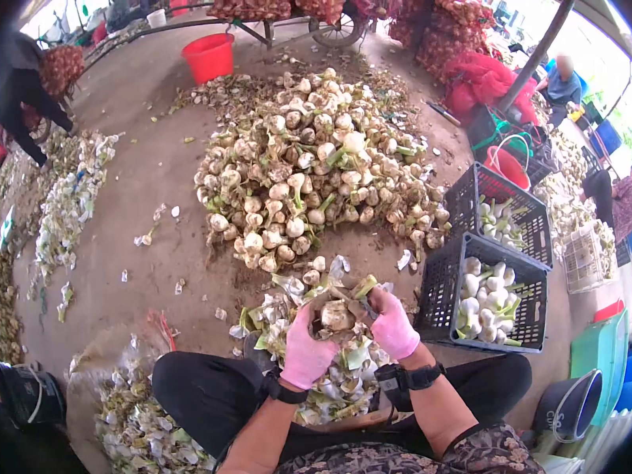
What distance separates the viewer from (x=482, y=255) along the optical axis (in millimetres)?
655

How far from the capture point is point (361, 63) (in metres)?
1.28

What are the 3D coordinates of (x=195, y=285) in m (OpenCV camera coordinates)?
(-0.393, 0.159, 0.709)

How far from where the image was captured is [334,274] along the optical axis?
0.74m

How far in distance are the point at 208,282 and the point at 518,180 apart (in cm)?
133.5

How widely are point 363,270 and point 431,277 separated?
22.8 centimetres

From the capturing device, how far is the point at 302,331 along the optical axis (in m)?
0.33

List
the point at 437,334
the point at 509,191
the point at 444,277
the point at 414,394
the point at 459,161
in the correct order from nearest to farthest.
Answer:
the point at 414,394 → the point at 437,334 → the point at 444,277 → the point at 509,191 → the point at 459,161

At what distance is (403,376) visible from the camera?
306 millimetres

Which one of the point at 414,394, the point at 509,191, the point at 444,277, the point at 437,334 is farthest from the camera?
the point at 509,191

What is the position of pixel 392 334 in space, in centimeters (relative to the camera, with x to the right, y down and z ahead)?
(10.6, 13.6, 30.6)

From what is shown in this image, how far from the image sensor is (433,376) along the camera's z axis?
28.8cm

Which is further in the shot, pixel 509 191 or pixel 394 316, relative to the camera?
pixel 509 191

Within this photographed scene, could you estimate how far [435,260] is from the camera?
0.73m

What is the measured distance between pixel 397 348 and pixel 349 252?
490mm

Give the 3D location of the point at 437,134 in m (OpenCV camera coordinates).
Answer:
(0.618, -0.520, 1.039)

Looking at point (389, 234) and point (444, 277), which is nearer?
point (444, 277)

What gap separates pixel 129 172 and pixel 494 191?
1580 mm

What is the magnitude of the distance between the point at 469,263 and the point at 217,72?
1.48m

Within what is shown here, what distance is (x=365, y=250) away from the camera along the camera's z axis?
792mm

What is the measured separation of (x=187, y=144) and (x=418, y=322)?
1154mm

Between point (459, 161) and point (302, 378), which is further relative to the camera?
point (459, 161)

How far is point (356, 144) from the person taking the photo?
66.4cm
